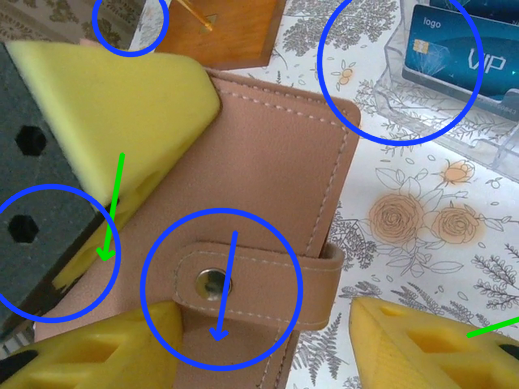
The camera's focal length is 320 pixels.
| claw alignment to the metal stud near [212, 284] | left: 0.01 metres and up: 0.02 metres |
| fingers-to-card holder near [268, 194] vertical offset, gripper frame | up: 0.04 metres |
